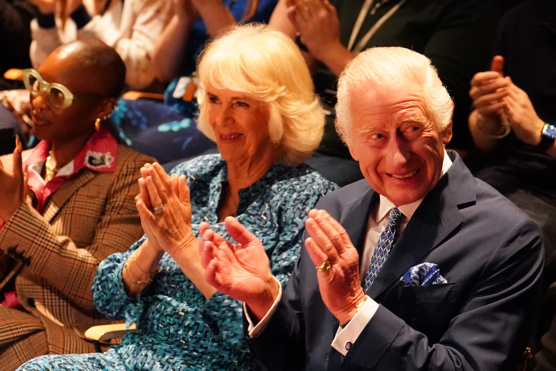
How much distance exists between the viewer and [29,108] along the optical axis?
6.78 metres

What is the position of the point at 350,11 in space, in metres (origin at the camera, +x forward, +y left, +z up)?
(6.57, -0.32, 0.77)

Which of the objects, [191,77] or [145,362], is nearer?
[145,362]

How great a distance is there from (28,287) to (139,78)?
90.9 inches

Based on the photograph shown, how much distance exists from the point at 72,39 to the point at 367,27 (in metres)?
1.82

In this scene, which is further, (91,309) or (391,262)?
(91,309)

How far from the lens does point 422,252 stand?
352cm

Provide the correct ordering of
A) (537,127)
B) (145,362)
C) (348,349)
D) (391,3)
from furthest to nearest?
1. (391,3)
2. (537,127)
3. (145,362)
4. (348,349)

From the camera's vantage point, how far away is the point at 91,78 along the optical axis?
5.64m

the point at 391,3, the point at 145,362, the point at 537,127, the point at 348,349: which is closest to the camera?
the point at 348,349

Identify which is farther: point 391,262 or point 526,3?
point 526,3

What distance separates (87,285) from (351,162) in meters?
1.29

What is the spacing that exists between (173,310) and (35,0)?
11.1ft

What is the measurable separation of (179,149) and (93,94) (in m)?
1.00

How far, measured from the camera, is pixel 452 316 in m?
3.48

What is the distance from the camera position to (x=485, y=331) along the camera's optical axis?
3303 mm

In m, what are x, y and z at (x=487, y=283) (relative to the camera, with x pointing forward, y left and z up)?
(3.39, -0.48, -0.22)

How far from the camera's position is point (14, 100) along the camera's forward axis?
6930 millimetres

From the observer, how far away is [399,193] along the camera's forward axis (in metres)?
3.64

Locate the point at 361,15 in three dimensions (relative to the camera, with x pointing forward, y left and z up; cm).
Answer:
(648, -36, 74)

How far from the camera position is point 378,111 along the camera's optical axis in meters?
3.60

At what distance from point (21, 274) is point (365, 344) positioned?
7.95 ft

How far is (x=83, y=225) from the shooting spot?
17.5ft
